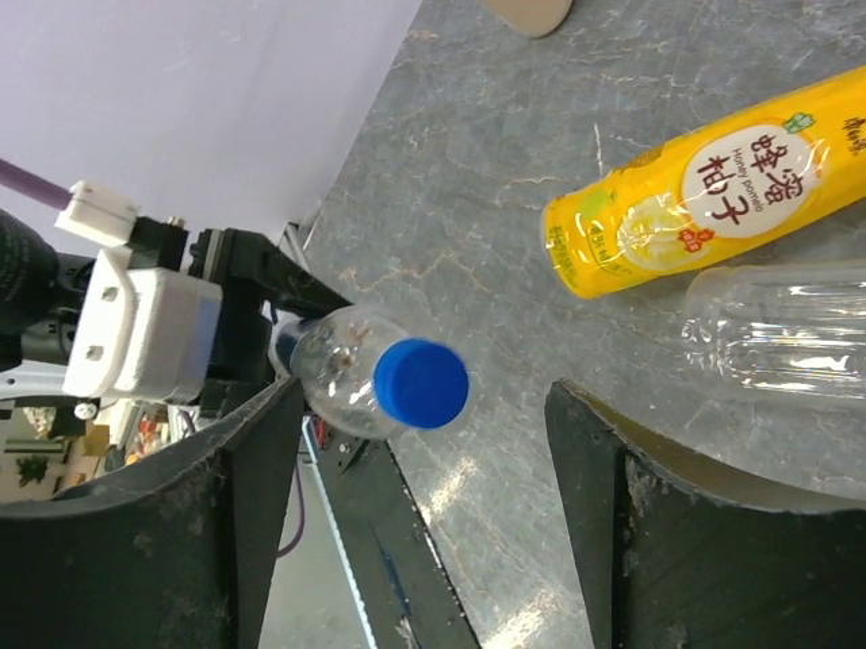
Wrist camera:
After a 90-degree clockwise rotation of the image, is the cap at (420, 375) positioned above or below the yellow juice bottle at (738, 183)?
Above.
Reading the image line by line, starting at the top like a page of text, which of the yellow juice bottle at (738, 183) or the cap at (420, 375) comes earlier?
The yellow juice bottle.
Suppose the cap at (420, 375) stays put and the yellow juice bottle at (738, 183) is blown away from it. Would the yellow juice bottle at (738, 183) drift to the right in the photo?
Yes.
